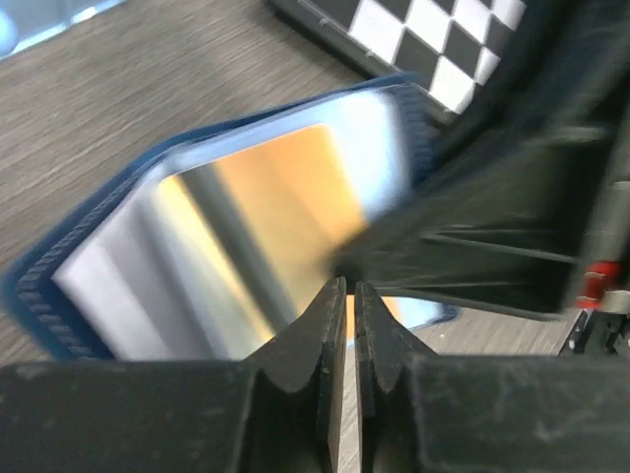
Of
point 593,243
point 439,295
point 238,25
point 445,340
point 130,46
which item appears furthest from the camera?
point 445,340

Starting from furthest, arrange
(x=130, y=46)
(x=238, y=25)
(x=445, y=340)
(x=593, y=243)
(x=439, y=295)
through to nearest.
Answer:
(x=445, y=340), (x=238, y=25), (x=130, y=46), (x=439, y=295), (x=593, y=243)

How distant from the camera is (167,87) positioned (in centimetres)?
25.1

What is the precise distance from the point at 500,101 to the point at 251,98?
6.63 inches

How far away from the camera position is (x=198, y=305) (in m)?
0.152

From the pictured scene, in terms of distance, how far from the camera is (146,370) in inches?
1.38

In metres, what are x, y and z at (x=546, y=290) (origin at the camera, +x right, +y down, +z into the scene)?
(0.078, 0.018, 0.145)

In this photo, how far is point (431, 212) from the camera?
13.8 centimetres

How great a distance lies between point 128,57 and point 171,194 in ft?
0.466

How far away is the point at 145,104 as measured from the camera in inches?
9.64

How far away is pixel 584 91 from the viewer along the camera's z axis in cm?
10.8

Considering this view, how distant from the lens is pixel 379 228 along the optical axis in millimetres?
145

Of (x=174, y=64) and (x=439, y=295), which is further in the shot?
(x=174, y=64)

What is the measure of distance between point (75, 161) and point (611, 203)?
227mm

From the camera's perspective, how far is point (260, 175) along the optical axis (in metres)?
0.138

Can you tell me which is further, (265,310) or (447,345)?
(447,345)

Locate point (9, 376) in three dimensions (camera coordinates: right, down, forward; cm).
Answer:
(-2.3, 1.0, 3.6)

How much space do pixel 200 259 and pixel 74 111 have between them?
0.132m

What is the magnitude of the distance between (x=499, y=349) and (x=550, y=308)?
22.1 centimetres

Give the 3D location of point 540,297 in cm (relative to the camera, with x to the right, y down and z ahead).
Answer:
(7.6, 2.1, 14.6)

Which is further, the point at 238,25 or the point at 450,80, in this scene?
the point at 450,80

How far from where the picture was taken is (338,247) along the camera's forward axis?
0.493ft

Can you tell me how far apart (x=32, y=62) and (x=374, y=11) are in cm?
20.0
